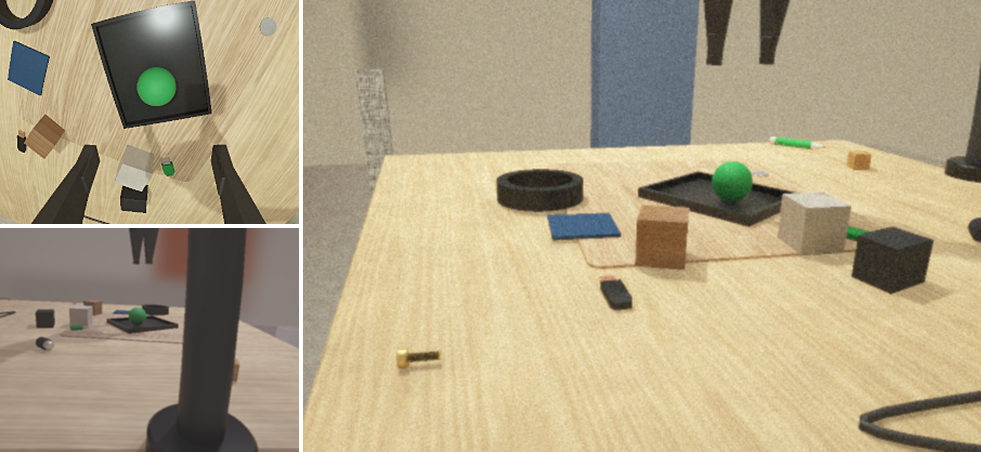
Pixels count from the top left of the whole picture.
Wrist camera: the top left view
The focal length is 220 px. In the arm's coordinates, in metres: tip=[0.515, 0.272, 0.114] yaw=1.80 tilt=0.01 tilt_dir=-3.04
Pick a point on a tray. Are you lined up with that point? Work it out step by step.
Tray: pixel (149, 47)
Spot straight below the gripper: (159, 89)
Error right in the picture ≈ -0.012 m
Error up in the picture ≈ 0.037 m
Picture right, in the arm's axes = (cos(yaw), sin(yaw)) = (cos(1.80), sin(1.80)) = (-0.227, 0.974)
Picture up, in the arm's axes = (-sin(yaw), cos(yaw)) = (-0.974, -0.227)
Move = error right * picture right + error up * picture up = -0.012 * (-0.227, 0.974) + 0.037 * (-0.974, -0.227) = (-0.033, -0.020) m
Target = tip + move = (0.515, 0.272) + (-0.033, -0.020) = (0.482, 0.252) m
Length of the move = sqrt((-0.033)^2 + (-0.020)^2) = 0.039 m
Lined up (within 0.02 m)? 0.039 >= 0.02, so no
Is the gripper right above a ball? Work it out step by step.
Ball: pixel (156, 87)
Spot straight below the gripper: (159, 89)
Error right in the picture ≈ -0.002 m
Error up in the picture ≈ 0.003 m
Picture right, in the arm's axes = (cos(yaw), sin(yaw)) = (cos(1.80), sin(1.80)) = (-0.227, 0.974)
Picture up, in the arm's axes = (-sin(yaw), cos(yaw)) = (-0.974, -0.227)
Move = error right * picture right + error up * picture up = -0.002 * (-0.227, 0.974) + 0.003 * (-0.974, -0.227) = (-0.002, -0.003) m
Target = tip + move = (0.515, 0.272) + (-0.002, -0.003) = (0.513, 0.269) m
Length of the move = sqrt((-0.002)^2 + (-0.003)^2) = 0.004 m
Lined up (within 0.02 m)? 0.004 < 0.02, so yes
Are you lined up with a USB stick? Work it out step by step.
USB stick: pixel (168, 167)
Spot straight below the gripper: (159, 89)
Error right in the picture ≈ 0.009 m
Error up in the picture ≈ -0.156 m
Picture right, in the arm's axes = (cos(yaw), sin(yaw)) = (cos(1.80), sin(1.80)) = (-0.227, 0.974)
Picture up, in the arm's axes = (-sin(yaw), cos(yaw)) = (-0.974, -0.227)
Move = error right * picture right + error up * picture up = 0.009 * (-0.227, 0.974) + (-0.156) * (-0.974, -0.227) = (0.150, 0.044) m
Target = tip + move = (0.515, 0.272) + (0.150, 0.044) = (0.665, 0.316) m
Length of the move = sqrt(0.150^2 + 0.044^2) = 0.156 m
Lined up (within 0.02 m)? 0.156 >= 0.02, so no
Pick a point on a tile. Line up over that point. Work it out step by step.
Tile: pixel (27, 67)
Spot straight below the gripper: (159, 89)
Error right in the picture ≈ -0.197 m
Error up in the picture ≈ 0.019 m
Picture right, in the arm's axes = (cos(yaw), sin(yaw)) = (cos(1.80), sin(1.80)) = (-0.227, 0.974)
Picture up, in the arm's axes = (-sin(yaw), cos(yaw)) = (-0.974, -0.227)
Move = error right * picture right + error up * picture up = -0.197 * (-0.227, 0.974) + 0.019 * (-0.974, -0.227) = (0.026, -0.196) m
Target = tip + move = (0.515, 0.272) + (0.026, -0.196) = (0.541, 0.076) m
Length of the move = sqrt(0.026^2 + (-0.196)^2) = 0.198 m
Already lined up (within 0.02 m)? 0.198 >= 0.02, so no
